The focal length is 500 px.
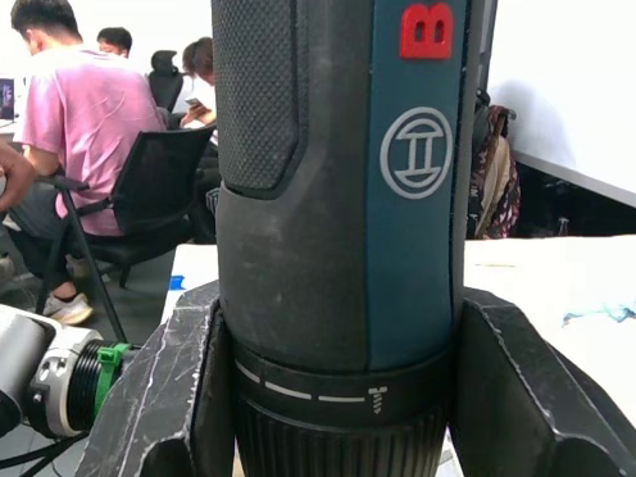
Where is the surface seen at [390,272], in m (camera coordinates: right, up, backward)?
(0.009, -0.004, -0.066)

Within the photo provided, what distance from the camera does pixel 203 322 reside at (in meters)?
0.072

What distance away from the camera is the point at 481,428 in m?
0.074

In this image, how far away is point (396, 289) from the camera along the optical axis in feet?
0.222

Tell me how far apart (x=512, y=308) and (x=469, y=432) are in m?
0.020

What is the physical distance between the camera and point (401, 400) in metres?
0.074

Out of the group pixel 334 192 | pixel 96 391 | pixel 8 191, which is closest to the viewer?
pixel 334 192

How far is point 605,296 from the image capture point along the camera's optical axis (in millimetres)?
640

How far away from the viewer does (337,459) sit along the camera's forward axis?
75 millimetres

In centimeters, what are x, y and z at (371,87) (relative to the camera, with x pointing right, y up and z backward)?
(0.6, 1.8, -5.9)

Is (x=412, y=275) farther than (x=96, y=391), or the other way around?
(x=96, y=391)

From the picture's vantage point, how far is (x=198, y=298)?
78mm

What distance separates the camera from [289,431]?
74mm

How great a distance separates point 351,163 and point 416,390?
3.5cm

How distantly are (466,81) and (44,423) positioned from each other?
31.3 centimetres

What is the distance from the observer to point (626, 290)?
24.11 inches

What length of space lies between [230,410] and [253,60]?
5.1cm

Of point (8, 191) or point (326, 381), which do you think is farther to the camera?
point (8, 191)

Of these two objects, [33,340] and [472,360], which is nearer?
[472,360]

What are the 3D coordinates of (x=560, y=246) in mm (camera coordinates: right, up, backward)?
(382, -13, -807)

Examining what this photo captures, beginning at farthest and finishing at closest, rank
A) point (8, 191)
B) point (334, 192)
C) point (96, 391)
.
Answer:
point (8, 191) → point (96, 391) → point (334, 192)

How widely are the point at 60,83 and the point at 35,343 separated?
1.304 m

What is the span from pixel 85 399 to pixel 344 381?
271 millimetres
